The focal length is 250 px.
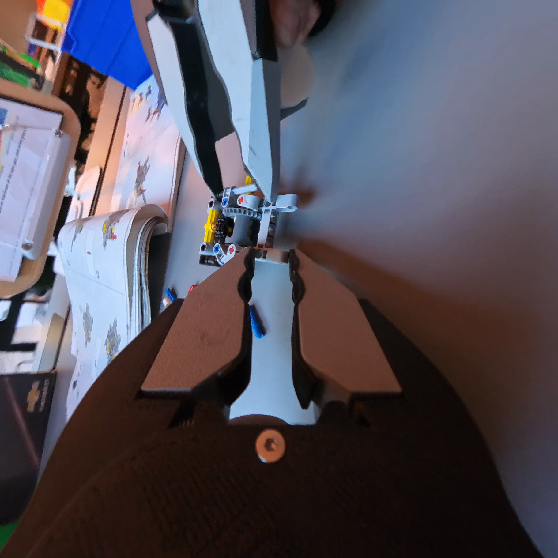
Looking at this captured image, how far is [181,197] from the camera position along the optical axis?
257mm

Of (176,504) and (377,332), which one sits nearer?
(176,504)

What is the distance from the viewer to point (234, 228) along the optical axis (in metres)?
0.162

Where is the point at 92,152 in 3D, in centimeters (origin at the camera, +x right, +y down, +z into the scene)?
(-43.0, -29.2, 54.8)

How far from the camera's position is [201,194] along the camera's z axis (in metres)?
0.234

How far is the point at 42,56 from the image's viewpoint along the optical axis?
1.496m

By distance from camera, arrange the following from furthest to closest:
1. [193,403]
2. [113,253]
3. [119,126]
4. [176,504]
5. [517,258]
[119,126] > [113,253] > [517,258] > [193,403] > [176,504]

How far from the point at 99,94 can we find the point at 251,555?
464.9 centimetres

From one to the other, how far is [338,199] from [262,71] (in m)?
0.072

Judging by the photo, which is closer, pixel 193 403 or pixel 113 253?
pixel 193 403

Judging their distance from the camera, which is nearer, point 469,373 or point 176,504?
point 176,504

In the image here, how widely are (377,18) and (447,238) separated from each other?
0.148 m

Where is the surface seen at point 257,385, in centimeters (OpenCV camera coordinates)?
(-1.4, 6.6, 15.5)

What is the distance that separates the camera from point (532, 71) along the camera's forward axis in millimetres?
101

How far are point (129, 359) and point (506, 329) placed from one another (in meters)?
0.129

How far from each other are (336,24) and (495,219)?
173mm

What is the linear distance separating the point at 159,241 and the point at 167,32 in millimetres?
182

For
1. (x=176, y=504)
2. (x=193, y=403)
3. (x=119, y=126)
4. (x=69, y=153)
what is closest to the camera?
(x=176, y=504)

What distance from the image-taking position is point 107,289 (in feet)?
0.867

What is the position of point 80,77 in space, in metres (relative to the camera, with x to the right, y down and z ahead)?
(-1.201, -1.213, 1.428)

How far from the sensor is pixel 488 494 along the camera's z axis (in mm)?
49

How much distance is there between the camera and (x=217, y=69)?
117mm

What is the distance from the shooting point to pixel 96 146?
20.95 inches
